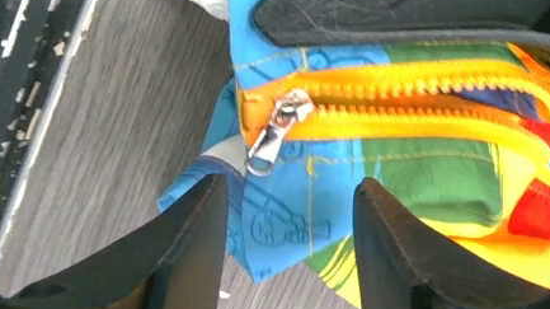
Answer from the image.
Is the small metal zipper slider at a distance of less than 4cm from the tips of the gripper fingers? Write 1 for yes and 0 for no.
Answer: 1
